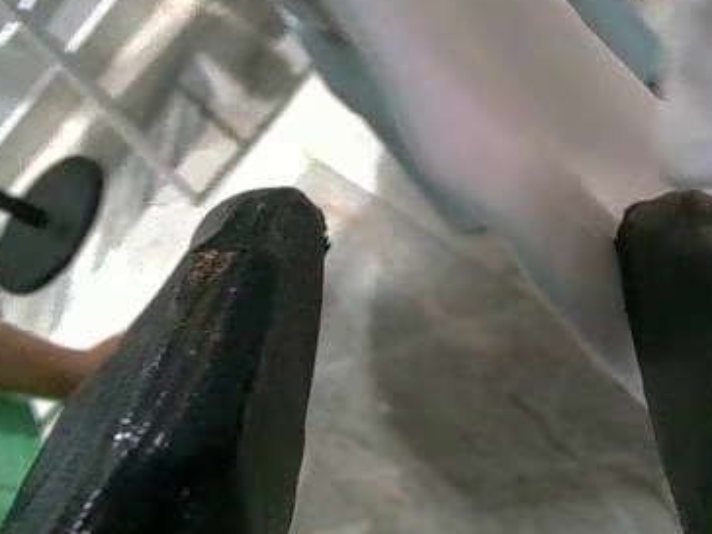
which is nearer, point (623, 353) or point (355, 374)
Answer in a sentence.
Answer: Between point (355, 374) and point (623, 353), the nearer to the camera turns out to be point (623, 353).
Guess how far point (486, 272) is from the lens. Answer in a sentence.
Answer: Point (486, 272) has a depth from the camera of 0.945 metres.
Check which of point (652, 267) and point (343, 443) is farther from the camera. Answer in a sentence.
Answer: Seen from the camera, of point (652, 267) and point (343, 443) the further one is point (343, 443).
